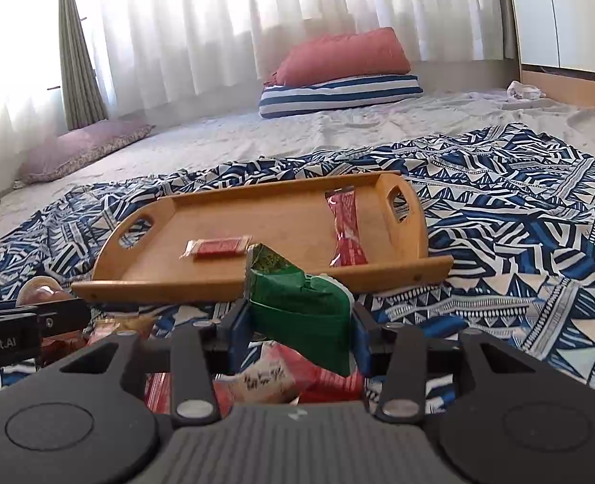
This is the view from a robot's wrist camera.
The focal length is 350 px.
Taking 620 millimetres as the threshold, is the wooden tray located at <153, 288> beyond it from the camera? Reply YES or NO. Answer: NO
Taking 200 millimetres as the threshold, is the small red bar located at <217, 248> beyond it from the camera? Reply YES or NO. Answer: YES
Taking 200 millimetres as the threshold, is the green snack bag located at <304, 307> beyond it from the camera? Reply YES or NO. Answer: NO
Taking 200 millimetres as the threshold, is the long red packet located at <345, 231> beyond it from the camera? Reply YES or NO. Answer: YES
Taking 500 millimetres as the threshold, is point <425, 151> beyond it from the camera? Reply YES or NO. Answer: YES
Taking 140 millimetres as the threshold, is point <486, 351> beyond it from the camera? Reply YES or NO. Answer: NO
